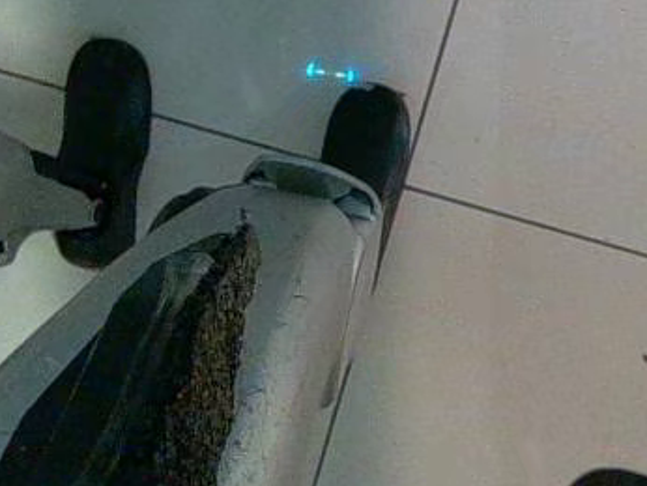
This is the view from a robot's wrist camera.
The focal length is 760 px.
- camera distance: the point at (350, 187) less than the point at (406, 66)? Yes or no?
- Yes
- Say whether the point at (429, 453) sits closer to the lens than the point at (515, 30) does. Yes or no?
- No
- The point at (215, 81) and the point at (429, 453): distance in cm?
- Straight line: 37.9 cm.
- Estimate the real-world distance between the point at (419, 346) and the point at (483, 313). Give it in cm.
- That's roughly 6.4 cm.
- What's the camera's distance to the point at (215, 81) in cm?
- The camera is 63.1 cm from the point at (215, 81).
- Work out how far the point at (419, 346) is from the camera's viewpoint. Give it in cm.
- Roughly 67.7 cm.
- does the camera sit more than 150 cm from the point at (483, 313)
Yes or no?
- No
